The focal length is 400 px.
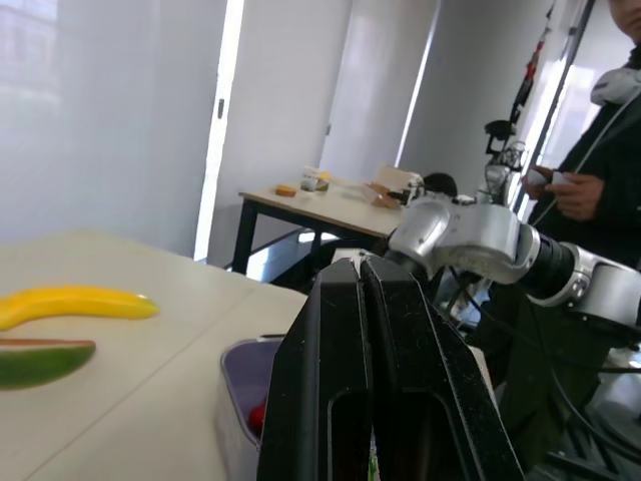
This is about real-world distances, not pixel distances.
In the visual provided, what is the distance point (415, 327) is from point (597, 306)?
36.6 centimetres

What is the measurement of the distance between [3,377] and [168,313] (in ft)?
0.674

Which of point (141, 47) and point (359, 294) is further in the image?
point (141, 47)

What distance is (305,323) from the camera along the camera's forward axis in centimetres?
6.8

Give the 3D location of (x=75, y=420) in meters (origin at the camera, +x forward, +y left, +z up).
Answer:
(0.344, 0.219, -0.163)

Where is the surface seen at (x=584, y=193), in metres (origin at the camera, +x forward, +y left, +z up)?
(0.867, -0.584, 0.096)

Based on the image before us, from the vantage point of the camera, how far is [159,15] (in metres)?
0.933

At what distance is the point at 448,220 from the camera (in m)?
0.358

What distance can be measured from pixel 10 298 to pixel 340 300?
0.527 m

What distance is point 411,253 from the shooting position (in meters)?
0.343

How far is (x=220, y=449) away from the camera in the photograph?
1.139 feet

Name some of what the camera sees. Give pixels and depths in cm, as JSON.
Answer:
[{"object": "person", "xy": [601, 131], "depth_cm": 89.6}]

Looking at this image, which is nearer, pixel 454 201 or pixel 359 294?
pixel 359 294

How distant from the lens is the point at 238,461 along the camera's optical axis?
0.286 metres

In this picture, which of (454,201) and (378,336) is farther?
(454,201)

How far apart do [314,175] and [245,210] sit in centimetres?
38.7

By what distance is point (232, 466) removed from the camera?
30.3 cm

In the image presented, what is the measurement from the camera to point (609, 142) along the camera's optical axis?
34.61 inches
